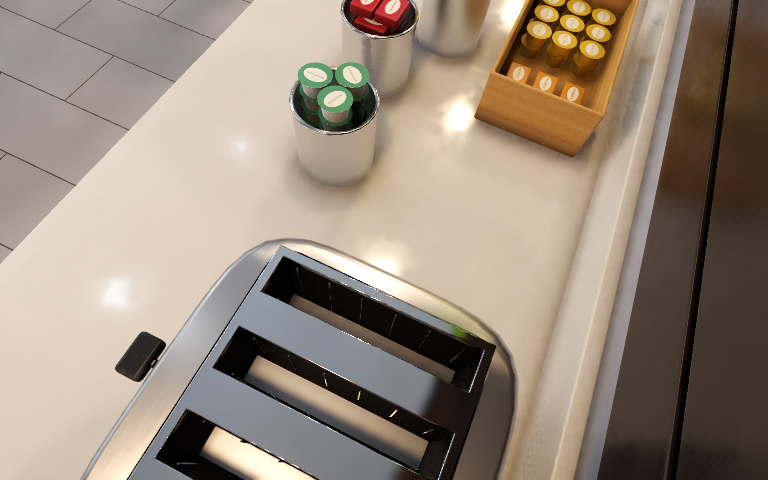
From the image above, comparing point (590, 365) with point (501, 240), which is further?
point (501, 240)

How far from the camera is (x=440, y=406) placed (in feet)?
1.008

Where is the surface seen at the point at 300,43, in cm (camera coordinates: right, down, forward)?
(-13.5, -31.8, 72.1)

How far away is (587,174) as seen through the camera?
0.648 metres

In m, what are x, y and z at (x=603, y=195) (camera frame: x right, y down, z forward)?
(0.285, -0.058, 0.579)

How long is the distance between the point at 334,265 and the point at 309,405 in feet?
0.395

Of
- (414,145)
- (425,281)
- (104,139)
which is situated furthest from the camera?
(104,139)

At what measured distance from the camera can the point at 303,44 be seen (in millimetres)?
720

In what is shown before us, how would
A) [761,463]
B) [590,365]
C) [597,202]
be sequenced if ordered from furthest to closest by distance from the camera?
[597,202] > [590,365] > [761,463]

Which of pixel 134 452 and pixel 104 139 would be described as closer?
pixel 134 452

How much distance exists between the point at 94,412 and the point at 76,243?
20.5 centimetres

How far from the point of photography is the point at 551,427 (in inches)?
16.51

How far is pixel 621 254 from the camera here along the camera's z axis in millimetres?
477

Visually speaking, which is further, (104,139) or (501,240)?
(104,139)

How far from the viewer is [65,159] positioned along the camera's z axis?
164.1cm

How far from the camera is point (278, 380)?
0.374 meters

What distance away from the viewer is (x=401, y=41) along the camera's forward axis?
1.966ft

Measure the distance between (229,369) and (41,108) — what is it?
1948 millimetres

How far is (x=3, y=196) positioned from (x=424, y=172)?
1.671 m

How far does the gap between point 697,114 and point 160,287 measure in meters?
0.592

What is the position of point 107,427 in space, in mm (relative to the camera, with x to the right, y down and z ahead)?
(-283, 192, 455)

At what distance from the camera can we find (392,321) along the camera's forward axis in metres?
0.365

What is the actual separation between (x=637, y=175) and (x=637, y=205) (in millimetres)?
43
